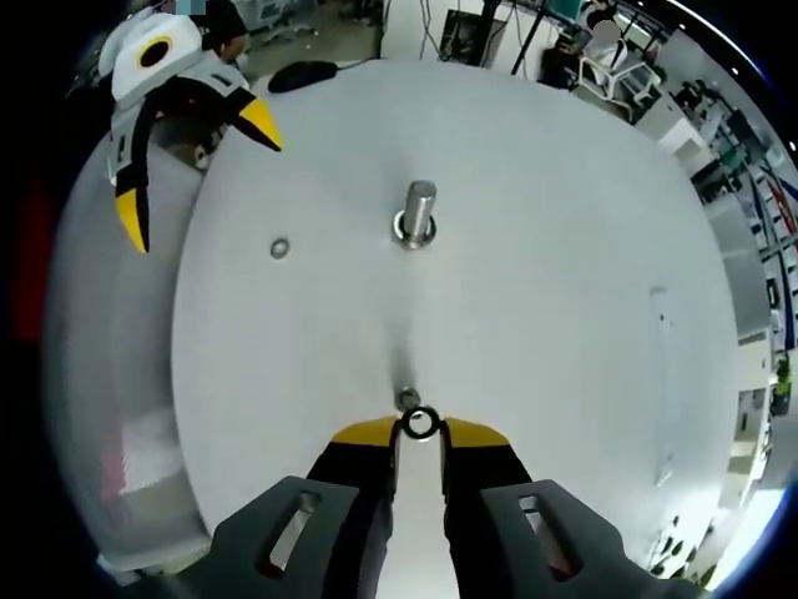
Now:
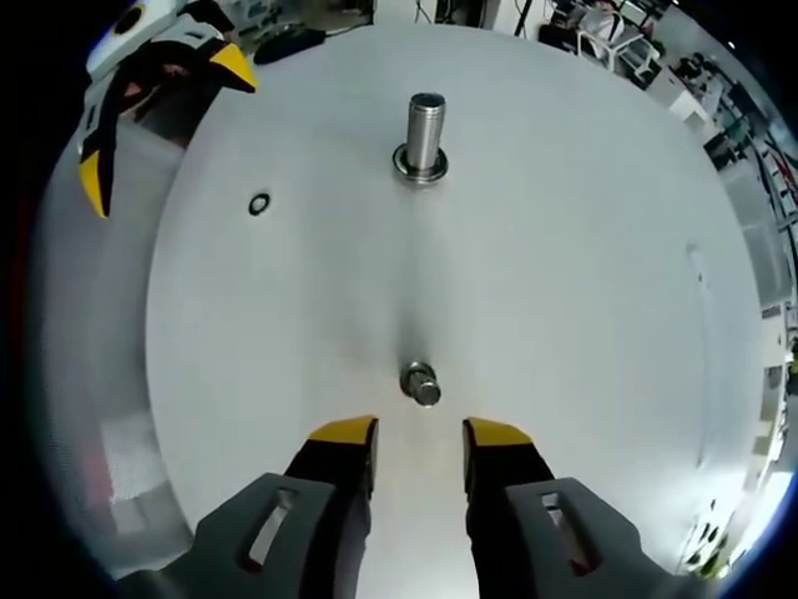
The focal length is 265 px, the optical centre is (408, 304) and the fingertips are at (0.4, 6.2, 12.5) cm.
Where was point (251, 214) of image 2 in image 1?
[273, 257]
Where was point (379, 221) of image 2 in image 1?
[379, 276]
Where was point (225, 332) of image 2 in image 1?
[249, 355]
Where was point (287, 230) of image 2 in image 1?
[302, 274]
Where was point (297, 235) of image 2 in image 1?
[312, 281]
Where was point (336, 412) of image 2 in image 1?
[343, 420]
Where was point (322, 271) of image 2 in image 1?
[333, 313]
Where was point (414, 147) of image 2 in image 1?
[410, 218]
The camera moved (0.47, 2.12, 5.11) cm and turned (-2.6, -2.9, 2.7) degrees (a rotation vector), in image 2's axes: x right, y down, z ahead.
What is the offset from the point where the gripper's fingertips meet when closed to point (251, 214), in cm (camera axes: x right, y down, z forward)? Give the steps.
Same point in image 1: (273, 257)
Lens distortion: too large to triangulate
Estimated depth ≈ 16.3 cm
Right of the camera ≈ -11.5 cm
Down from the camera ≈ -6.6 cm
From the fingertips = (right, down, depth) − fingertips = (-11.5, -6.6, 16.3) − (0.4, 6.2, 12.5) = (-11.9, -12.8, 3.8) cm
Between the fingers? no
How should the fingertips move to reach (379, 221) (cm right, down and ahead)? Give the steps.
Same point in image 1: (379, 276)
Lens distortion: small
Without the rotation = (379, 276) rotated by (2.6, 2.9, -2.7) degrees = (391, 265)
Shift in y = 265 − 221 = 44 px
Pixels from centre = 265 − 304 = -39 px
Depth = (focal length × move down − pixels from centre × move ahead) ÷ shift = (265 × 2.12 − (-39) × 5.11) ÷ 44 = (561.8 − (-199.29)) ÷ 44 = 761.09 ÷ 44 = 17.3 cm
Right of the camera ≈ -1.9 cm
Down from the camera ≈ -5.6 cm
From the fingertips = (right, down, depth) − fingertips = (-1.9, -5.6, 17.3) − (0.4, 6.2, 12.5) = (-2.3, -11.8, 4.8) cm
Between the fingers? no
